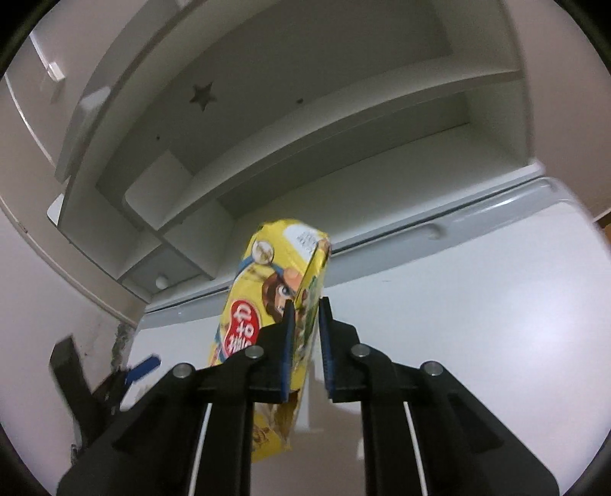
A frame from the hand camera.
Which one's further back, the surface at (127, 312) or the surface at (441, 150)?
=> The surface at (127, 312).
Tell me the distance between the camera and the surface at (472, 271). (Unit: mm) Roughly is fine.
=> 165mm.
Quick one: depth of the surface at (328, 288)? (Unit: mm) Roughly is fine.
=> 238mm.
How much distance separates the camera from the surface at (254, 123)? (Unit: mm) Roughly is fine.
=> 310mm.
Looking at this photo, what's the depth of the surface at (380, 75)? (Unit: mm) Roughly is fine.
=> 233mm.
